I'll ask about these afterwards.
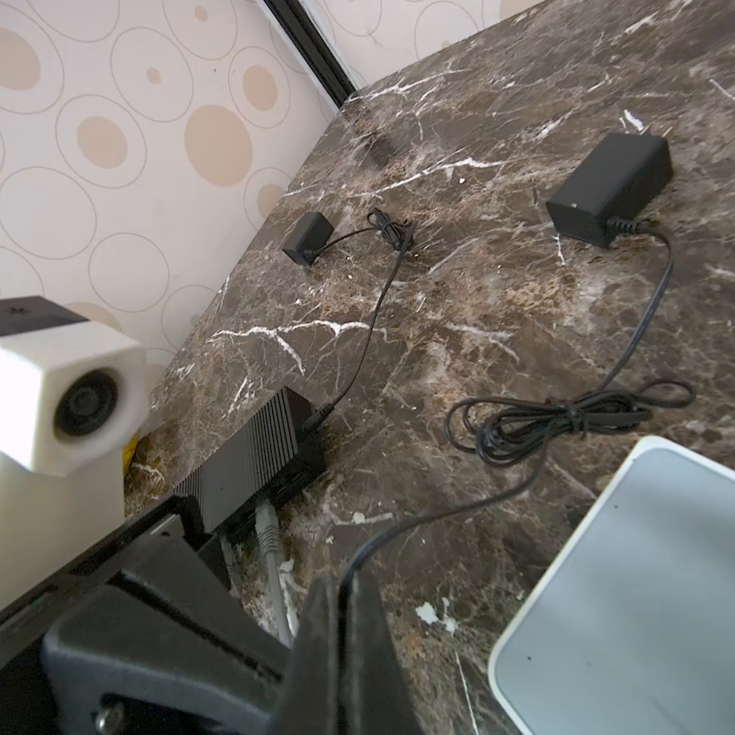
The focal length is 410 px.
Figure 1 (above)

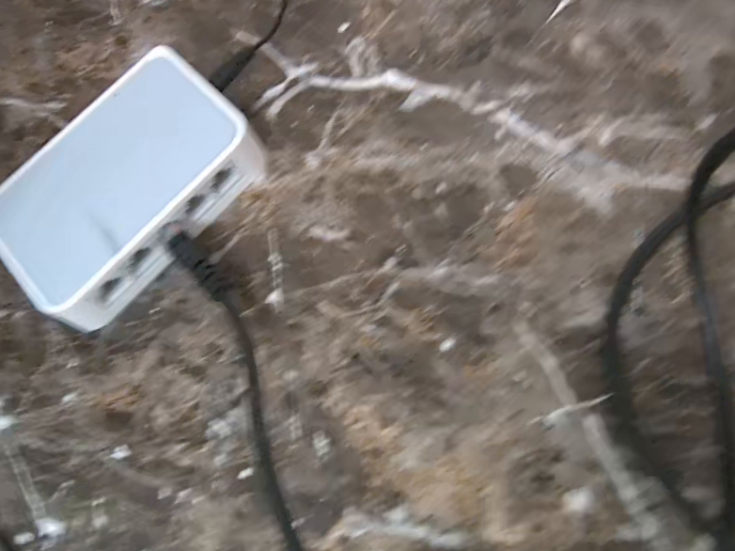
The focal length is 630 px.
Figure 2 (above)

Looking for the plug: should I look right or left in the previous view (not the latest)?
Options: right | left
right

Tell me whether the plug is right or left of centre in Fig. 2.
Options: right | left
left

